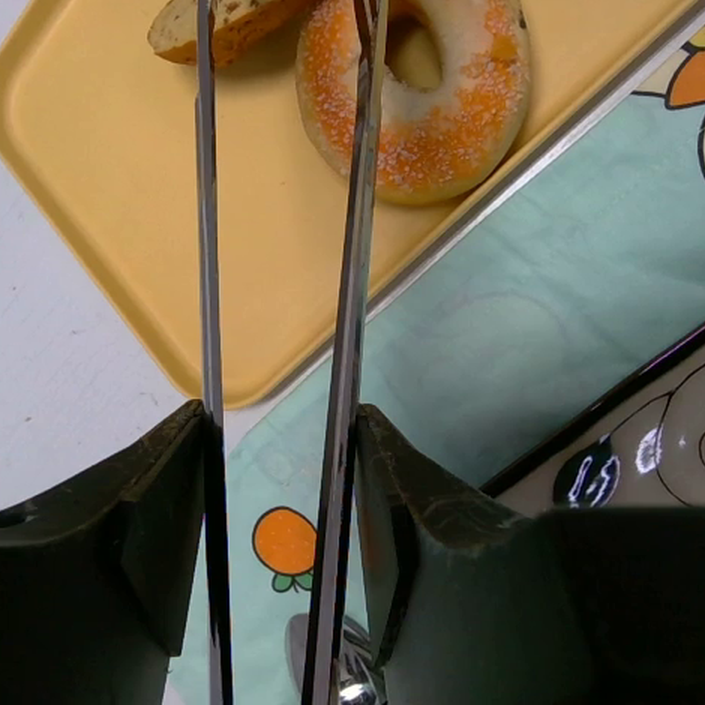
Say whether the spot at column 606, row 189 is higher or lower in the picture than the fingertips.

higher

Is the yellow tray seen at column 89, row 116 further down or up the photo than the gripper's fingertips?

up

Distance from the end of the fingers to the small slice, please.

about 15.6 centimetres

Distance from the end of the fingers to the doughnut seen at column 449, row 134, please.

about 11.8 centimetres

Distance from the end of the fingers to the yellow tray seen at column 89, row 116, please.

about 21.9 centimetres

